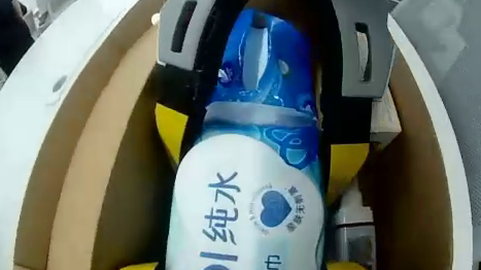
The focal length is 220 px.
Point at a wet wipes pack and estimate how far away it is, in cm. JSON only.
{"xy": [247, 212], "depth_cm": 9.6}
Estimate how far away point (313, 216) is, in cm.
9.4
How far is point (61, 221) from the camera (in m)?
0.150
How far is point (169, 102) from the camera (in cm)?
10.5
